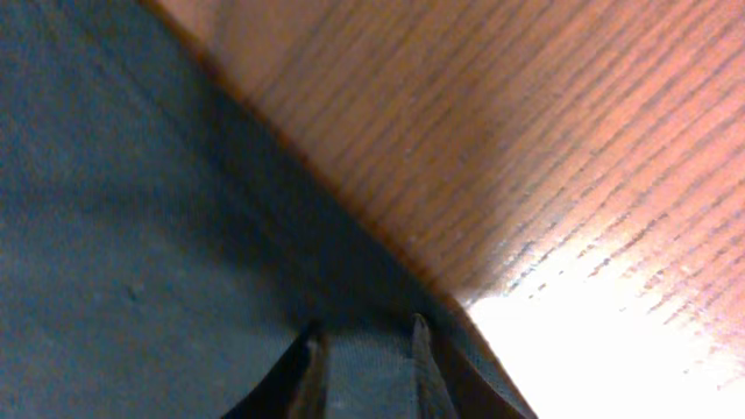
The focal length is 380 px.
Input: Give the distance from the end effector fingertips to the fabric located at (182, 248). A rough figure will do. Spell it out.
Output: Two inches
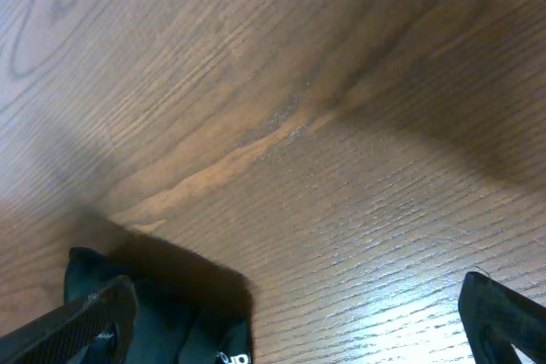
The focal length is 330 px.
Input: Give the distance from the end effector fingertips to the dark fabric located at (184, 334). A rough figure will do. Spell it out.
Output: Six inches
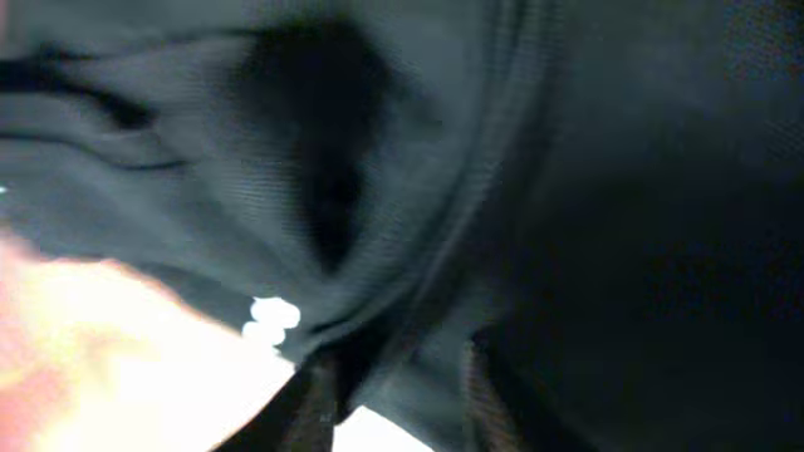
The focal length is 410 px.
Input: Give the distance from the end effector fingertips to the black cloth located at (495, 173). A rough figure will do. Spell it out.
Output: Two inches
